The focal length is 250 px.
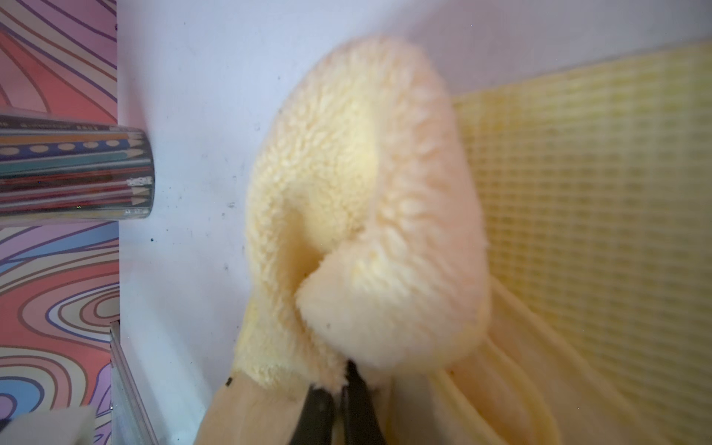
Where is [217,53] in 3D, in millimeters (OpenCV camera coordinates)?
(-74, -91, 144)

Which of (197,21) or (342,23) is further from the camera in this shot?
(197,21)

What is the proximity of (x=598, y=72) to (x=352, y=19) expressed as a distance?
72 mm

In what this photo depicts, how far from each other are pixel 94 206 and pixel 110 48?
0.718 feet

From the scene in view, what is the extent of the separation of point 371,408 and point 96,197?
0.268 metres

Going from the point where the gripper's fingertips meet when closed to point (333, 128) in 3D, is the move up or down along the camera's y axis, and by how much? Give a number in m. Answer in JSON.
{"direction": "up", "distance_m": 0.071}

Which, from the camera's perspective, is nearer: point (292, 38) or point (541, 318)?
point (541, 318)

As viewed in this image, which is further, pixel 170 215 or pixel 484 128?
pixel 170 215

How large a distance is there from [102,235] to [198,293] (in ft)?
0.995

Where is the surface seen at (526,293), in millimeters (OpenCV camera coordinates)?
(47, 17, 64)

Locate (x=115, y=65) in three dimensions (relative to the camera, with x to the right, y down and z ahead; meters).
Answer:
(-0.286, -0.184, 0.311)

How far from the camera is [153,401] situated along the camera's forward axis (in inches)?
11.37

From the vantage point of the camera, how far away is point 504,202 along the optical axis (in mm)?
64

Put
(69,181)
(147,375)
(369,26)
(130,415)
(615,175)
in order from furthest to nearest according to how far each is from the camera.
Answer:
1. (130,415)
2. (147,375)
3. (69,181)
4. (369,26)
5. (615,175)

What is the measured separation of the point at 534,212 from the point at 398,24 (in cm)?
6.4

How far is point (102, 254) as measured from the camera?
1.212 feet

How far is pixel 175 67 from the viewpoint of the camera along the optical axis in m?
0.183

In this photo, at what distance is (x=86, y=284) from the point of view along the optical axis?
36.6 cm

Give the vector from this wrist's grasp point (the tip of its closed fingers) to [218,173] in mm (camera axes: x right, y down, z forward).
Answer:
(-84, -79, 61)

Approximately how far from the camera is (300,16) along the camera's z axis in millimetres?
102

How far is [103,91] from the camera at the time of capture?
308 millimetres

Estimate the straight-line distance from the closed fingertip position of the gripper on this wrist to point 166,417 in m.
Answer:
0.294

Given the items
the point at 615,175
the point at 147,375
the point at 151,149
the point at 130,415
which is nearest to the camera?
the point at 615,175

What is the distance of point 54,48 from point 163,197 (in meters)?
0.233

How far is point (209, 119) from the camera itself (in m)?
0.156

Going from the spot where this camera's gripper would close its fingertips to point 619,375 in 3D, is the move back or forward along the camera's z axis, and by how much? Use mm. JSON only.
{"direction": "back", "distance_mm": 39}

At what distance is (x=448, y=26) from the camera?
0.068m
